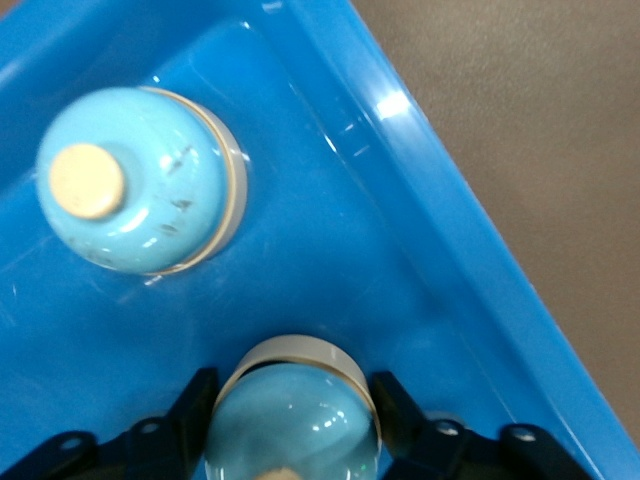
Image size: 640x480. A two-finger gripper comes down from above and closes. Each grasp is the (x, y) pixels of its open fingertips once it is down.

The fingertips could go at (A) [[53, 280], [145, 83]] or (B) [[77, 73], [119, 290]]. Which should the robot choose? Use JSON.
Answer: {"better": "A", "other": "slips"}

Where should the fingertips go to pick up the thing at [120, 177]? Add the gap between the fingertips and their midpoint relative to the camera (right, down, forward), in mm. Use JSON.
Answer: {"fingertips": [[92, 261], [111, 107]], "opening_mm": 43, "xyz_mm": [-61, -15, 105]}

